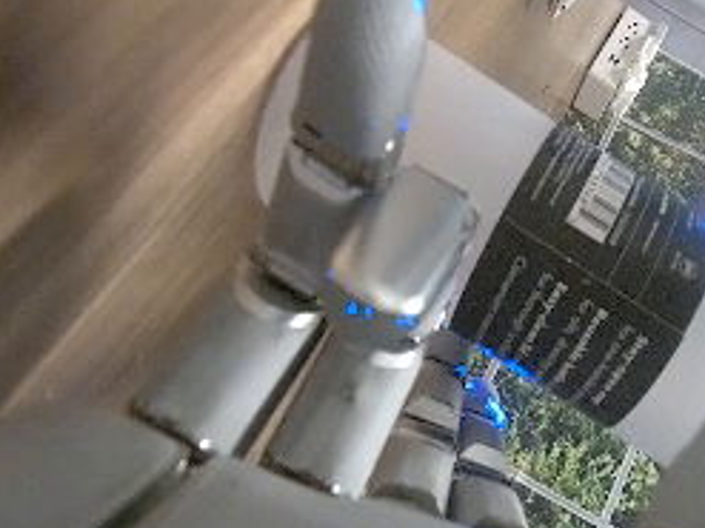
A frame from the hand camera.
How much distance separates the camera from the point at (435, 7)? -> about 24 centimetres
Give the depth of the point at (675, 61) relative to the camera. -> about 95 centimetres
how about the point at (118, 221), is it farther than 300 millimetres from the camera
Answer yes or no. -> no
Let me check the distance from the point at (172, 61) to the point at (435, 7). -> about 13 centimetres
